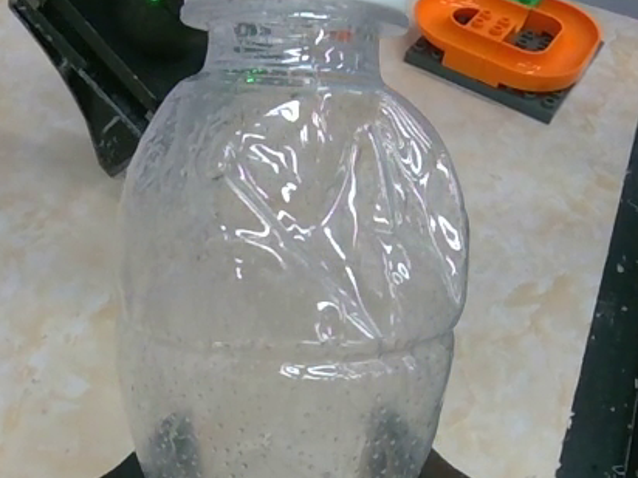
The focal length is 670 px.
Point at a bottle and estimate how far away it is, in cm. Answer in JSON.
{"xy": [298, 226], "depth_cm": 8.3}
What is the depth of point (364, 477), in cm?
9.1
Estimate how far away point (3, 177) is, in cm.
43.5
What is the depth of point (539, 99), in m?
0.516
